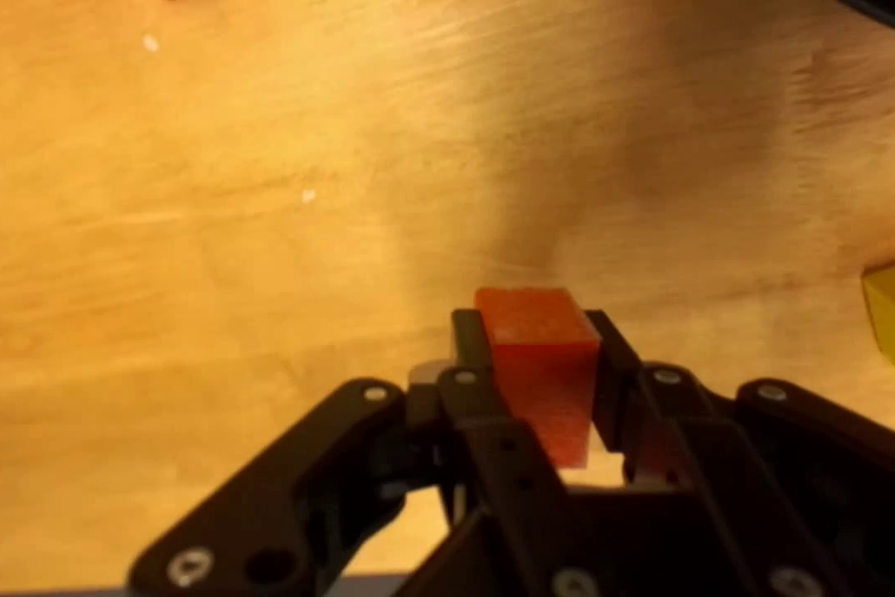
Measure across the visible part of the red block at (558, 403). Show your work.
Actual size ~ 5.0 cm
Edge pixels: (529, 288), (575, 468)
Size in pixels = sqrt((575 - 529)**2 + (468 - 288)**2) = 186 px
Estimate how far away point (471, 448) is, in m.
0.10
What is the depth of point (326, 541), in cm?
9.9
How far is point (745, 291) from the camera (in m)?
0.23
